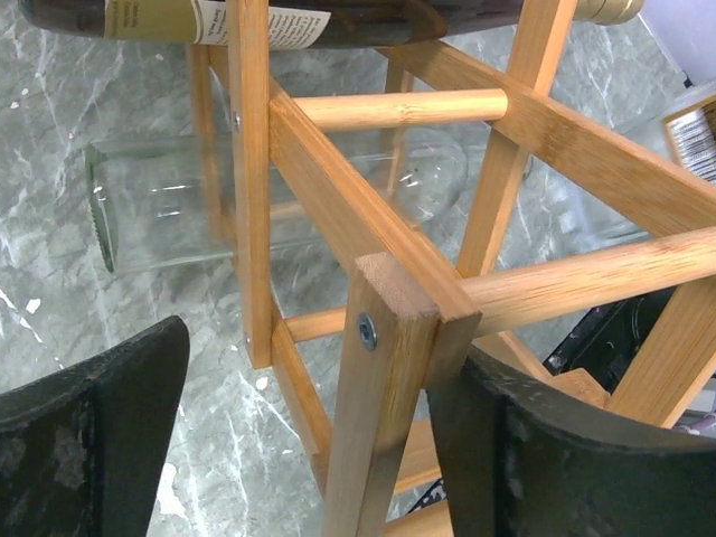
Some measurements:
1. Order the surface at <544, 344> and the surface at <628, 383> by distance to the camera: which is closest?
surface at <628, 383>
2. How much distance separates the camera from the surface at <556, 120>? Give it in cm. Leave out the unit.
18.4
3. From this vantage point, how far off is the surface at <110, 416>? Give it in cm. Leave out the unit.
9.3
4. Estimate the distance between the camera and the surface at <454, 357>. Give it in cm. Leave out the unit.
9.6
